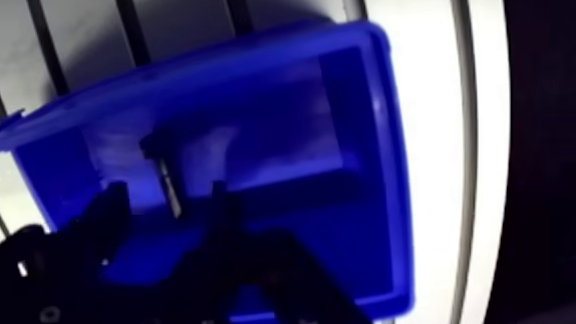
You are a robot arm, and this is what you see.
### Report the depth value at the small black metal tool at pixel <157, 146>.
180 mm

